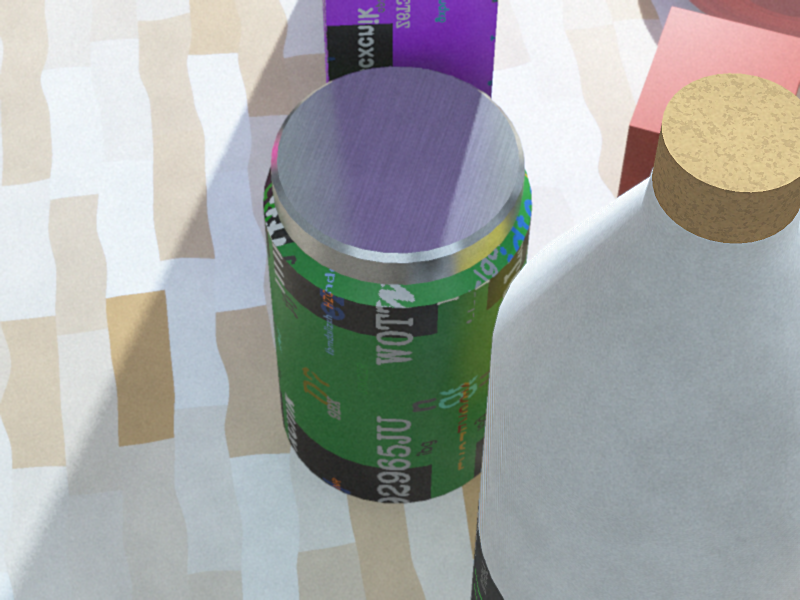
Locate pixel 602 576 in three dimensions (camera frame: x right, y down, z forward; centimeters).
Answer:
(4.6, 6.3, 41.6)

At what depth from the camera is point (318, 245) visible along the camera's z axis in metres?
0.545

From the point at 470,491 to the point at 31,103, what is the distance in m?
0.258

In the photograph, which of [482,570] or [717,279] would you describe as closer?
[717,279]

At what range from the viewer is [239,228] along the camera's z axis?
2.390 ft

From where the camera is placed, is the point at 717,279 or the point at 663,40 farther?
the point at 663,40

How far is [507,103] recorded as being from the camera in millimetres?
768

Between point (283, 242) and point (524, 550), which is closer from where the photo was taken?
point (524, 550)

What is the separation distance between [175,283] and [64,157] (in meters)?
0.081

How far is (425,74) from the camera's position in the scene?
579 millimetres

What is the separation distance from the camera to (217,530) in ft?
2.133

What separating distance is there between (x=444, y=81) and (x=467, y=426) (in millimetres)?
121

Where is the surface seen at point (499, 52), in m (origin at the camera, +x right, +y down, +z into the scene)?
(0.043, -0.106, 0.785)

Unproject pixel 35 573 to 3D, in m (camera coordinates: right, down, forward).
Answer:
(-0.128, 0.096, 0.640)

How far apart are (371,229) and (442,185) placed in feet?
0.089

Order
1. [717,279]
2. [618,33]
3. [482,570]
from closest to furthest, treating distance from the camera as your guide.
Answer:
[717,279] → [482,570] → [618,33]

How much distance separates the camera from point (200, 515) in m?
0.653

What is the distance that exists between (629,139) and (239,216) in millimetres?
159

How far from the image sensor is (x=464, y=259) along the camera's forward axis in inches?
21.51

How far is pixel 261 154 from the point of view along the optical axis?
0.751 m

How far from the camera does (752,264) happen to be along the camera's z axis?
1.182ft

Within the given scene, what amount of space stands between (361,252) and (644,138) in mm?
185

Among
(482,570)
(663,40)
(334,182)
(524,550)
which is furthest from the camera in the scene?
(663,40)
